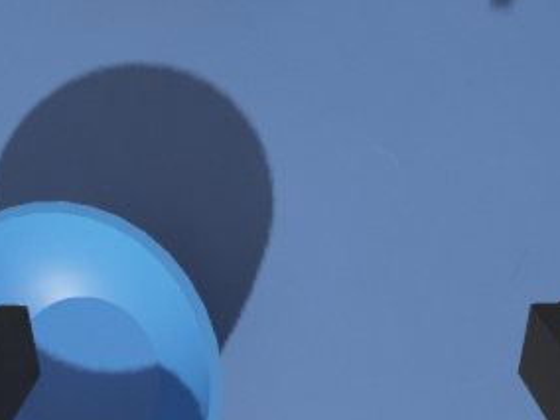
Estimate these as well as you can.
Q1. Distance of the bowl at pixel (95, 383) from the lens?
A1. 0.171 meters

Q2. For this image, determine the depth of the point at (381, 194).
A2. 0.183 meters

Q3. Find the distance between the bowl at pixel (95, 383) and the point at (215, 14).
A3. 0.123 meters

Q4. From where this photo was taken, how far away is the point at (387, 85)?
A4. 0.190 meters

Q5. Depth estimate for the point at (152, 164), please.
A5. 0.188 meters

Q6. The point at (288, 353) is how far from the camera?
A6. 0.174 meters

